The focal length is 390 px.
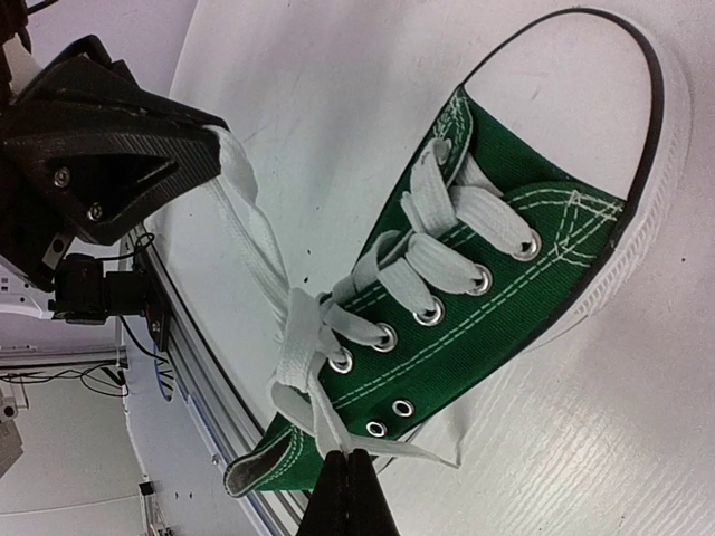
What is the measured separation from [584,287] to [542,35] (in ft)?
0.25

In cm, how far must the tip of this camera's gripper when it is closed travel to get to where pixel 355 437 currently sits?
5.1

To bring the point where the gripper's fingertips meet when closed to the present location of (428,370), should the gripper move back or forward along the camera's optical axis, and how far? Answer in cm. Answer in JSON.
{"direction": "forward", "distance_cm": 2.6}

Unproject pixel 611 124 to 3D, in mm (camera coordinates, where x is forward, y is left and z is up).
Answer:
(79, -68, 38)

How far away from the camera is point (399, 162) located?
0.19 metres

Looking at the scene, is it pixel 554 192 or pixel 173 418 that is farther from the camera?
pixel 173 418

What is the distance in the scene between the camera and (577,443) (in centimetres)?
11.9

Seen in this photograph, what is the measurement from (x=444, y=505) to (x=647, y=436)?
105mm

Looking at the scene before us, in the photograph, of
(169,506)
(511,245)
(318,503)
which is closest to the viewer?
(318,503)

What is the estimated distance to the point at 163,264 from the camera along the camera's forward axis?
496 millimetres

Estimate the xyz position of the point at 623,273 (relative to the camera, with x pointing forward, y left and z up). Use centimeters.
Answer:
(9.4, -8.1, -0.1)

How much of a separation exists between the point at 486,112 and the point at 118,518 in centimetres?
194.9

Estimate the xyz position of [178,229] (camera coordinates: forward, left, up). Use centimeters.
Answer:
(44.8, 21.4, 4.9)

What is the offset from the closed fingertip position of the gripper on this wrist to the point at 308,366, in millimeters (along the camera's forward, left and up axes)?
(19, 14, 22)

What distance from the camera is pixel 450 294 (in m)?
0.11

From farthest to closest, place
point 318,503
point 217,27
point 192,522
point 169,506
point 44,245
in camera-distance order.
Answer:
point 169,506 → point 192,522 → point 217,27 → point 44,245 → point 318,503

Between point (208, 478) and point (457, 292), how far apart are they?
390 mm

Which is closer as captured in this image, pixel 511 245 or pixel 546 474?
pixel 511 245

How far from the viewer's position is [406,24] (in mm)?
180

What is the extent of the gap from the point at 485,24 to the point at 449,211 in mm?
109

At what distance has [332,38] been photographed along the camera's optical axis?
0.23 m

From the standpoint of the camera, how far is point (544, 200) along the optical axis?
9.0cm

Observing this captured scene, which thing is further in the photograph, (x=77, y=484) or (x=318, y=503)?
(x=77, y=484)

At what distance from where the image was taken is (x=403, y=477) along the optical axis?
182mm

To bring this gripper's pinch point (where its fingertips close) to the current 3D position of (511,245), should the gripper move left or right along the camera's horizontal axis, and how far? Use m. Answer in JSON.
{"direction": "right", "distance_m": 0.040}

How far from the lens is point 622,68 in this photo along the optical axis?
7.5 centimetres

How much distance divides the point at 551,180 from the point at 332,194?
0.15 metres
